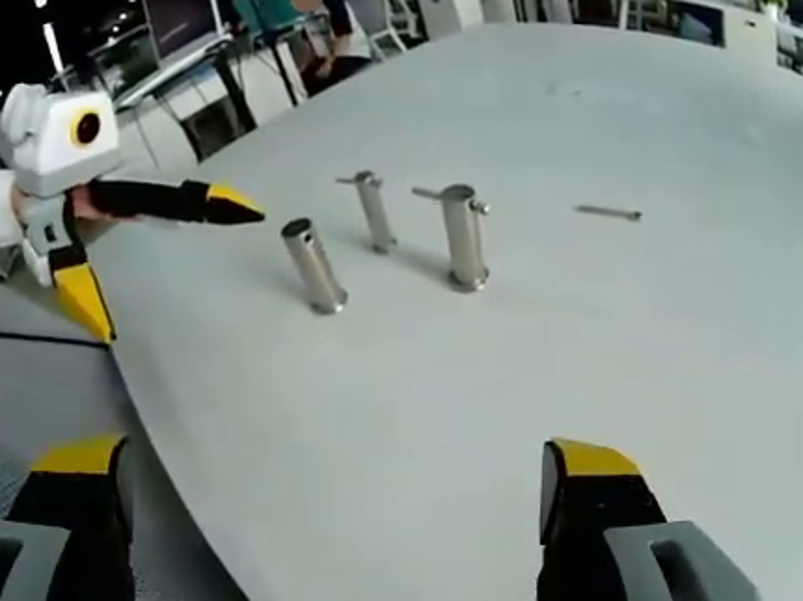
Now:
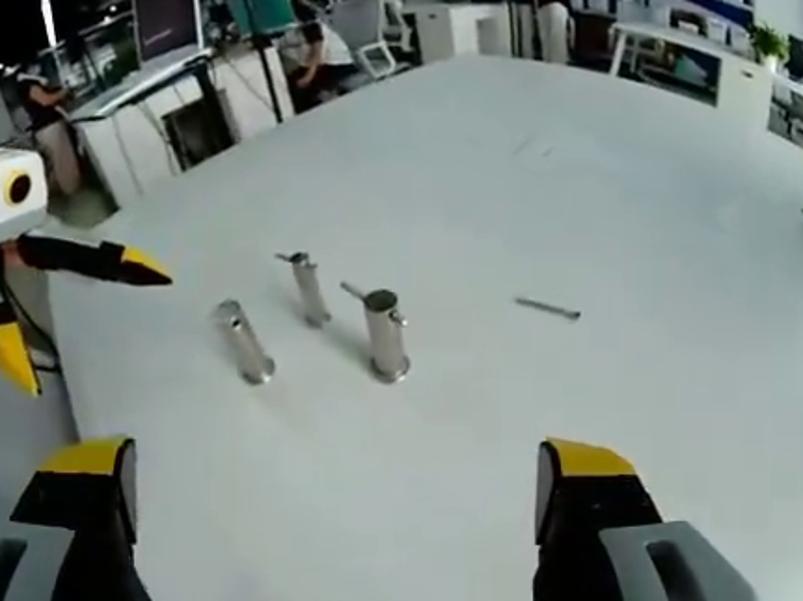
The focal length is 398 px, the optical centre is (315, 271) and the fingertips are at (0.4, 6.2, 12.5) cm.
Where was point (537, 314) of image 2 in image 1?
[599, 219]
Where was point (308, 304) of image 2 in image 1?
[373, 231]
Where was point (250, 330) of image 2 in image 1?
[322, 253]
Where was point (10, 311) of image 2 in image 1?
[79, 254]
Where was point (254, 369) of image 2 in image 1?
[326, 299]
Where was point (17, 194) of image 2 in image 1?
[85, 134]
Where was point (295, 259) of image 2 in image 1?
[359, 178]
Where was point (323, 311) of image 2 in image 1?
[389, 237]
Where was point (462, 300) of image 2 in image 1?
[526, 214]
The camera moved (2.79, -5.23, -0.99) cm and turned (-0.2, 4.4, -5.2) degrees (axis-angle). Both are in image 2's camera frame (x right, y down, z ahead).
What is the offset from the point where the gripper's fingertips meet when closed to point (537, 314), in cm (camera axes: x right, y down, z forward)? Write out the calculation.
Same point in image 1: (599, 219)
Lens distortion: too large to triangulate
Depth: about 25.6 cm
Right of the camera: about 16.1 cm
Down from the camera: about 3.1 cm
From the fingertips = (right, down, depth) - fingertips = (16.1, 3.1, 25.6) - (0.4, 6.2, 12.5) = (15.7, -3.1, 13.1) cm
Would the fingertips close on that exact spot? no
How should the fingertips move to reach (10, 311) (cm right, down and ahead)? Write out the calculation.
Same point in image 1: (79, 254)
Lens distortion: too large to triangulate
Depth: about 18.7 cm
Right of the camera: about -18.5 cm
Down from the camera: about 2.4 cm
From the fingertips = (right, down, depth) - fingertips = (-18.5, 2.4, 18.7) - (0.4, 6.2, 12.5) = (-18.9, -3.8, 6.2) cm
Would the fingertips close on that exact spot? no
